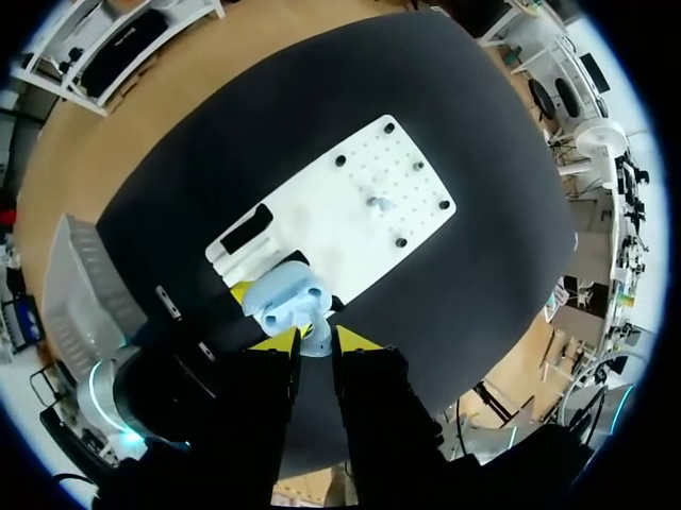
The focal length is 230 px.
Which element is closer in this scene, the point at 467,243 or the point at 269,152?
the point at 269,152

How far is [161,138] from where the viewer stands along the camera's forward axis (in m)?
0.241

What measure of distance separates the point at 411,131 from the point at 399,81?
0.091 metres

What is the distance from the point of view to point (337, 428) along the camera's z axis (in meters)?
0.291

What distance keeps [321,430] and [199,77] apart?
0.628 meters

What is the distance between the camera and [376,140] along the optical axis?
10.07 inches

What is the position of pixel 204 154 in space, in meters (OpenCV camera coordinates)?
(-0.159, -0.123, 0.247)

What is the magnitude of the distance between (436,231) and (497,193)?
0.475ft

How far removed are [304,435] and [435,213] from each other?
16.21 inches

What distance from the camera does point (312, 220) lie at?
0.845ft

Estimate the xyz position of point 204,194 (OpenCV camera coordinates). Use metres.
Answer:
(-0.154, -0.068, 0.251)

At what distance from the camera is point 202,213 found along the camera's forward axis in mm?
253

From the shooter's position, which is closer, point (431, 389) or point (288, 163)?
point (288, 163)

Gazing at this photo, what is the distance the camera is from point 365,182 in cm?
25.9

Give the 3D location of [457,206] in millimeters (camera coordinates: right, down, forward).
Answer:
(183, -58, 274)

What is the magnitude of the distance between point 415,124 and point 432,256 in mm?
185

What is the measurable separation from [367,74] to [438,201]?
21.1 centimetres

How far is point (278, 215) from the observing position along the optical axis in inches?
10.03

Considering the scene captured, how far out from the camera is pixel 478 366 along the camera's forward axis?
30.6 centimetres

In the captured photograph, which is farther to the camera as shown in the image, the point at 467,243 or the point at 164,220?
the point at 467,243

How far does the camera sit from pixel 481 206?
0.278 m
